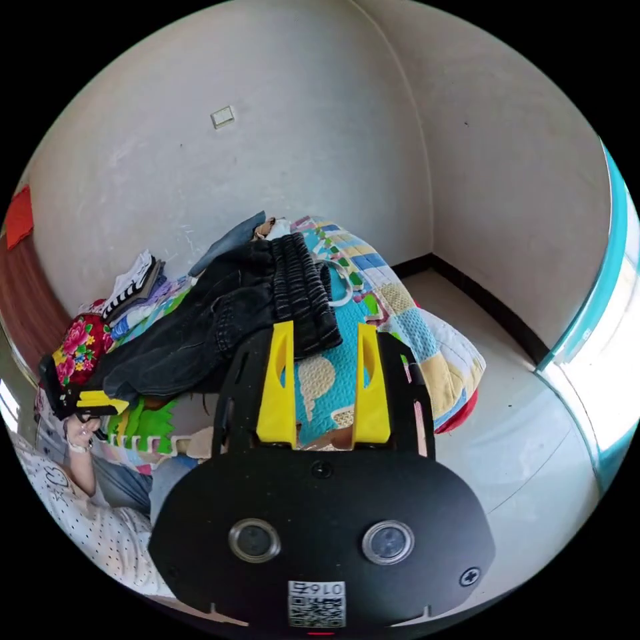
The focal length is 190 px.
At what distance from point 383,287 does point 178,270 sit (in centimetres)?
133.4

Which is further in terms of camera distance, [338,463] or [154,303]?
[154,303]

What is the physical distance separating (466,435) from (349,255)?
961 millimetres

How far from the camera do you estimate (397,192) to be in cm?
103.4

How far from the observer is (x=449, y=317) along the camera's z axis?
3.623 ft

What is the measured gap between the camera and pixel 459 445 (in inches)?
24.77

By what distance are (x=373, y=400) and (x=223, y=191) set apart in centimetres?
123.3

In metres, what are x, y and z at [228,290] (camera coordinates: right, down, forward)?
(-0.220, -0.082, 0.402)

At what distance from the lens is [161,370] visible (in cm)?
27.5

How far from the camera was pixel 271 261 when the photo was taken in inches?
14.15

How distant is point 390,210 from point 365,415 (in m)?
1.423

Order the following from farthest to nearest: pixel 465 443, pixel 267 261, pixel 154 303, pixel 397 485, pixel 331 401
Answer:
pixel 154 303, pixel 465 443, pixel 267 261, pixel 331 401, pixel 397 485

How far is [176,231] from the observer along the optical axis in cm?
86.3

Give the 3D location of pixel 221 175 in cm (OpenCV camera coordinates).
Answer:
(-55.9, -83.2, 75.0)

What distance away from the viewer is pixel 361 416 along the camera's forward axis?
0.213 ft

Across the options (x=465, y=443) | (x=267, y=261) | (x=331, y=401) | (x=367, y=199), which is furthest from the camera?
(x=367, y=199)

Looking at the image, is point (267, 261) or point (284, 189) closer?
point (267, 261)

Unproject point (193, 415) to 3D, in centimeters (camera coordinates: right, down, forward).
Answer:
(-21.2, 14.8, 24.4)

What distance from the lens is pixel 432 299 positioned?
4.112ft

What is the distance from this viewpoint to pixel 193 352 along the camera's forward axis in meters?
0.295

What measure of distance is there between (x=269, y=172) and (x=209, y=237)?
1.737 ft

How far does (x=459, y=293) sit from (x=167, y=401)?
1.708 m

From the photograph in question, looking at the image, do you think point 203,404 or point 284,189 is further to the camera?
point 284,189
